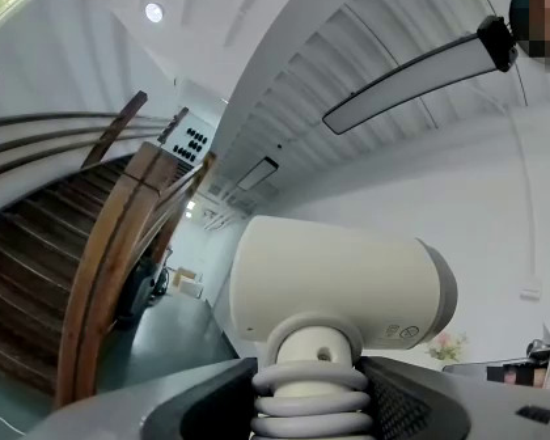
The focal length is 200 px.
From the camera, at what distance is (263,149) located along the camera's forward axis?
264.5cm

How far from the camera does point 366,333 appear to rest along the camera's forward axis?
0.282 feet

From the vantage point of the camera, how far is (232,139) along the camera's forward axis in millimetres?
2524

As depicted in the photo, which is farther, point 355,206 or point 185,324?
point 185,324

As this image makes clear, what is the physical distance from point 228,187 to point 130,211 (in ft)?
10.949

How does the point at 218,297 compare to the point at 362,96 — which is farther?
the point at 218,297

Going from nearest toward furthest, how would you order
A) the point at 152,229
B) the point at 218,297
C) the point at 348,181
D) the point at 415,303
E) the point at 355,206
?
the point at 415,303 → the point at 152,229 → the point at 355,206 → the point at 348,181 → the point at 218,297

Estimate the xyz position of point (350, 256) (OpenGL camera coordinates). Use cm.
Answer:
(3.8, -1.8, -9.5)

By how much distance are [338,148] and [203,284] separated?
13.548ft

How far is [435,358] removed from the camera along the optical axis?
471 mm

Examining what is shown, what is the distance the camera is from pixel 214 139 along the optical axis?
247.6 centimetres

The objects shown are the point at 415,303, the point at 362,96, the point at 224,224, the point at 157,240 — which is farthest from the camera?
the point at 224,224

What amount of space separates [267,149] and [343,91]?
1322 millimetres

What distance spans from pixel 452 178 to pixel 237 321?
140.7cm

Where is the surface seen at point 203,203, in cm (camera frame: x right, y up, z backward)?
(-167.6, 41.3, -468.6)

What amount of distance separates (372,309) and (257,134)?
8.510ft

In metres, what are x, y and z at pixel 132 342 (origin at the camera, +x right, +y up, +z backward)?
(-1.491, -1.144, -1.566)

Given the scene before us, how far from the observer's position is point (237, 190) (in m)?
3.849

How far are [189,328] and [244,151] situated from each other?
2.626m

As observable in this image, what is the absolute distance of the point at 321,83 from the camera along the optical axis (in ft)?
4.910

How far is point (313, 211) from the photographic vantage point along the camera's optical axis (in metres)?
2.156

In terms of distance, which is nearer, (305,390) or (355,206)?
(305,390)

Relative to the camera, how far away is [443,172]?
101.9 cm
